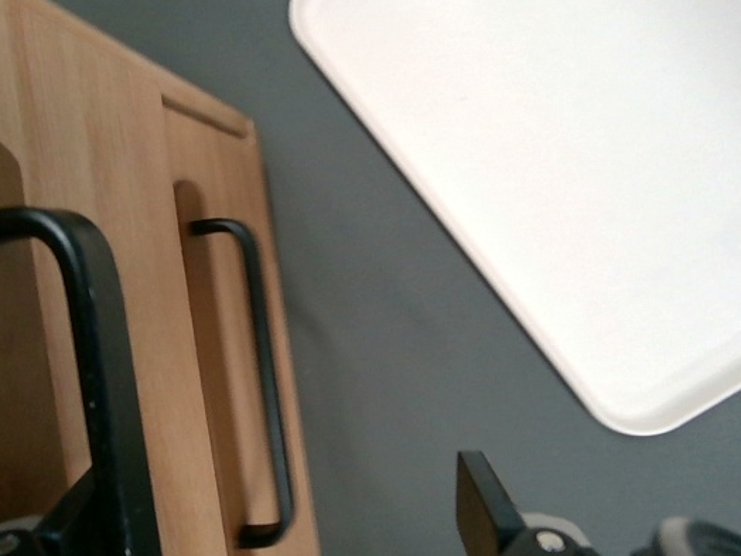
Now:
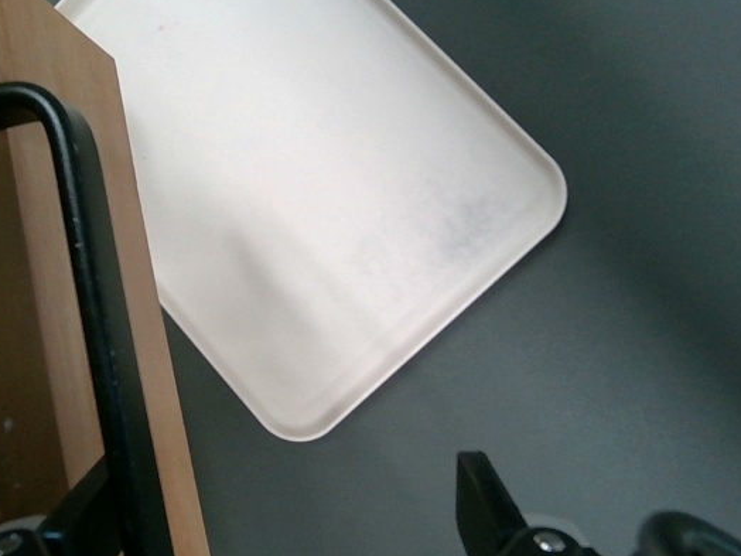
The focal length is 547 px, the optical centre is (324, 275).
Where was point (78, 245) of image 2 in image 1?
moved
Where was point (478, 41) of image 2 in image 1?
out of view
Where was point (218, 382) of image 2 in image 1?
[535, 362]
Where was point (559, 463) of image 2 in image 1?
out of view
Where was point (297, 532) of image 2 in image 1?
[616, 529]
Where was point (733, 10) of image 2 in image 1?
out of view
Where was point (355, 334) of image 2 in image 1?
[713, 321]
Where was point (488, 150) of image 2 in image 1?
out of view
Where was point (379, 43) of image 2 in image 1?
out of view
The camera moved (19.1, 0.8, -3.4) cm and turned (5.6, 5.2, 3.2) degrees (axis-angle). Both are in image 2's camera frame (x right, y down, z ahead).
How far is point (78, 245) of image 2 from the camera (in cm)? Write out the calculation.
Match in image 1: it moved, so can't triangulate
Depth by eye: about 12.8 cm
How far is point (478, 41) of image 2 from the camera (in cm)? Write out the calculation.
Match in image 1: out of view, so can't triangulate
Depth by eye: about 37.4 cm
